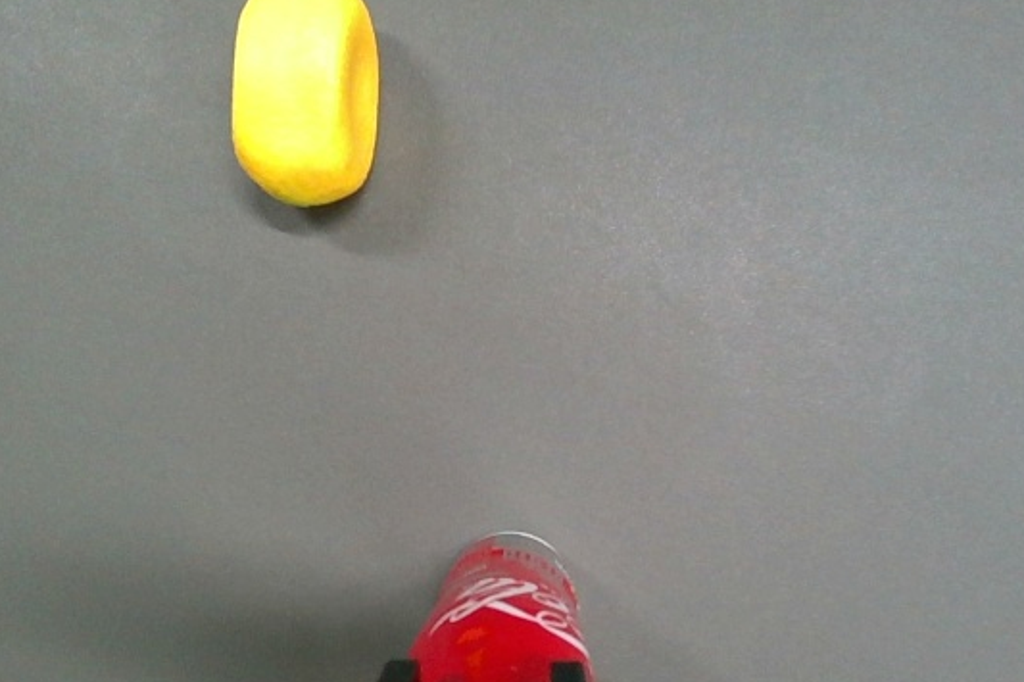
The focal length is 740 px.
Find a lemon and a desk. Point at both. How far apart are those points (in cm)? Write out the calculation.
Lemon: pixel (302, 93), depth ≈ 24.3 cm
Desk: pixel (819, 333), depth ≈ 29.4 cm
Difference in the image plane ≈ 20.4 cm
Depth difference = 29.4 - 24.3 = 5.1 cm
Straight-line distance = sqrt(difference in the image plane^2 + depth difference^2) = sqrt(20.4^2 + 5.1^2) = 21.0 cm
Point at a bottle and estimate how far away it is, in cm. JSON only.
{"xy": [502, 629], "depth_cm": 16.9}
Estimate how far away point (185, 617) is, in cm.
30.1
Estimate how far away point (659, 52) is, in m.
0.287
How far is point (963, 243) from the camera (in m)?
0.292
